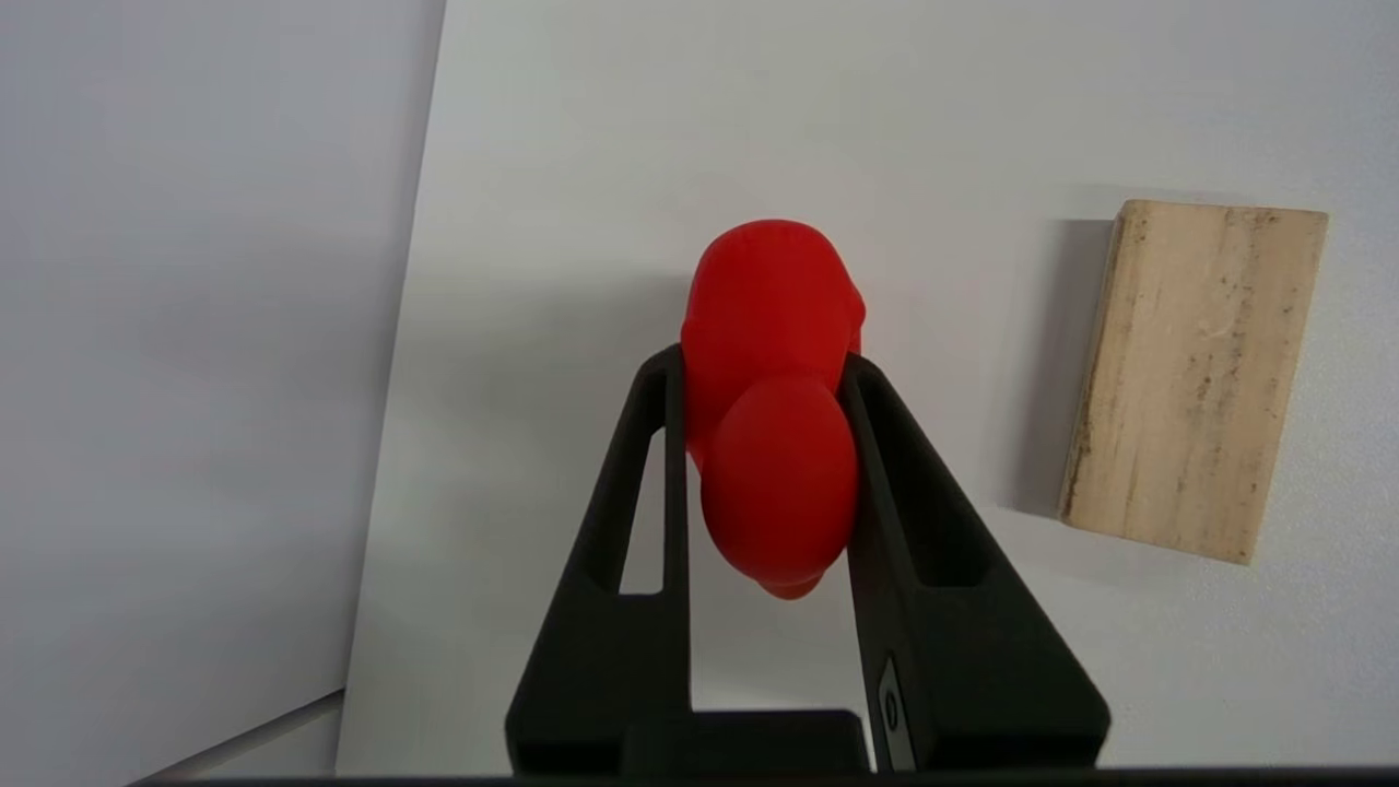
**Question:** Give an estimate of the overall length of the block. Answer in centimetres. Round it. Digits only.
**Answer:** 6

